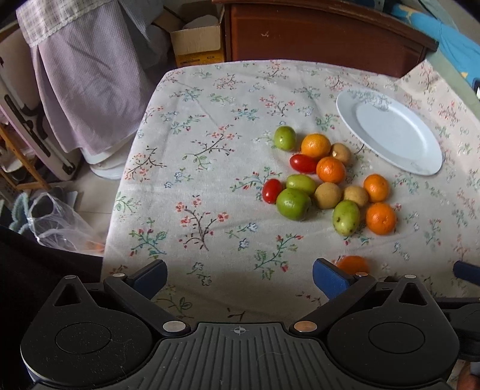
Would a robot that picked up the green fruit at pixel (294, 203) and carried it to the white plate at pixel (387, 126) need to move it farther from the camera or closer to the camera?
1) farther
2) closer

1

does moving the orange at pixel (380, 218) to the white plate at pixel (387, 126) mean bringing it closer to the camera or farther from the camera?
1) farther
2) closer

1

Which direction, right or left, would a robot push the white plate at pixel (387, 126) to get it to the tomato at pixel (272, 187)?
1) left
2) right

1

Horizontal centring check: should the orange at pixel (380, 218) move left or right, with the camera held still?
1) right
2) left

2

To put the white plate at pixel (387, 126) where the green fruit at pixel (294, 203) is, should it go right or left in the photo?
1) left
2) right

1

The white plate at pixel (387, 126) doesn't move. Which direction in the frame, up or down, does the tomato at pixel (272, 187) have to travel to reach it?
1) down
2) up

2

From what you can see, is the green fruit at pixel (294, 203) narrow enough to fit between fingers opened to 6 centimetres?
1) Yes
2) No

1

